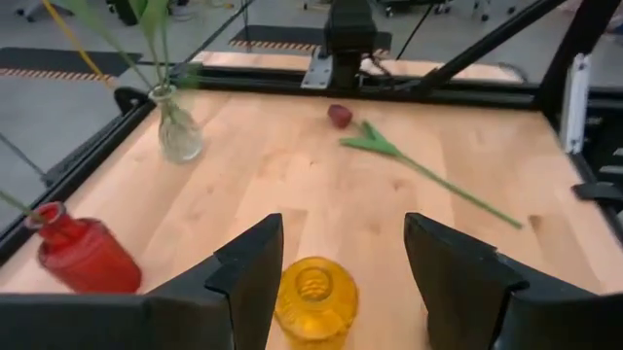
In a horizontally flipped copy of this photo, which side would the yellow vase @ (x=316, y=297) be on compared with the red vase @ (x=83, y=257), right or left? left
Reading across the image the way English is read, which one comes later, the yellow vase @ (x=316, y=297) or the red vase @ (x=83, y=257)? the yellow vase
